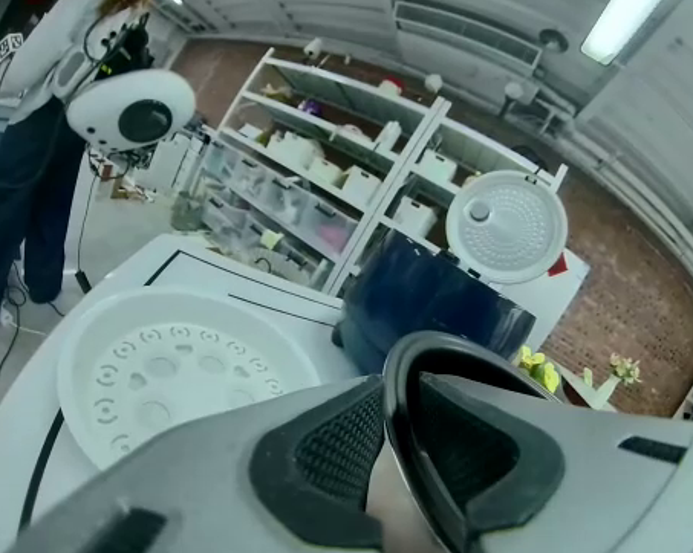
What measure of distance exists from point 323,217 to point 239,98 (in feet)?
5.634

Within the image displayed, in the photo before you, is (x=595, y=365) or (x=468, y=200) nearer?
(x=468, y=200)

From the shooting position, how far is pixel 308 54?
1.729m

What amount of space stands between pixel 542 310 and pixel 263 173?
2.362m

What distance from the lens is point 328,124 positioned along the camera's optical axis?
1.608 m

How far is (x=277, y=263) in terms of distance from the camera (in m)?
1.682

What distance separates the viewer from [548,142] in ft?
4.587

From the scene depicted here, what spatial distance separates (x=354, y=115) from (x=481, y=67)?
131.1 cm

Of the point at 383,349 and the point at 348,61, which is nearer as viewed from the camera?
the point at 383,349

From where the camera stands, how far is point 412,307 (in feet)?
0.842

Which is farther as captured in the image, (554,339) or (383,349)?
(554,339)

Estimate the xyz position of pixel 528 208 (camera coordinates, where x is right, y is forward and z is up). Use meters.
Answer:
(0.394, 0.394, 0.149)

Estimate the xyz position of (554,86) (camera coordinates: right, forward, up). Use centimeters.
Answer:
(168.5, 108.3, 165.0)

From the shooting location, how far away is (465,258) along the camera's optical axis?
0.459 metres

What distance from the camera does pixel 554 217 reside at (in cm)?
35.4

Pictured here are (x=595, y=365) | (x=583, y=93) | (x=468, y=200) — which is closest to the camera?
(x=468, y=200)

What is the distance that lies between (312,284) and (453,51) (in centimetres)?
222.0

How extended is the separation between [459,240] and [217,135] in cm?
264.3

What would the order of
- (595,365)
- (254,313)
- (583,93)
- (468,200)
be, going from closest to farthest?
(254,313), (468,200), (583,93), (595,365)

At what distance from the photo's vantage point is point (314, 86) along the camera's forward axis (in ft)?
6.346

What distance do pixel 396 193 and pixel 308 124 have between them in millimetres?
1071

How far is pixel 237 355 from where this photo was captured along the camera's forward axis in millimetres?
264

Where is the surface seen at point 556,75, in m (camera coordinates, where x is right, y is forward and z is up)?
(1.609, 0.982, 1.662)
